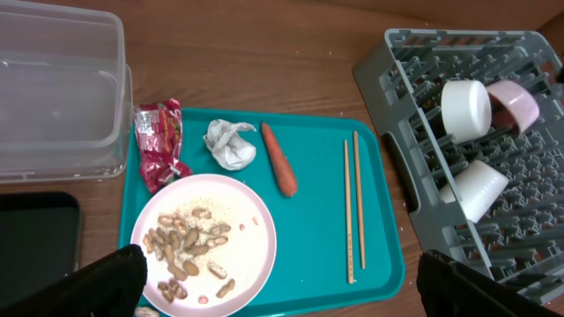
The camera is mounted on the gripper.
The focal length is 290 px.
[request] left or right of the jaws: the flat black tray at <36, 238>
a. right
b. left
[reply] b
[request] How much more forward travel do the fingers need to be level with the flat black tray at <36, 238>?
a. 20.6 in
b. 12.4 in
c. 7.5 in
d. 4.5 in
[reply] c
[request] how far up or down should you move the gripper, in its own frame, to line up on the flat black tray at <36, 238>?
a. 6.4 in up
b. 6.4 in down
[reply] b
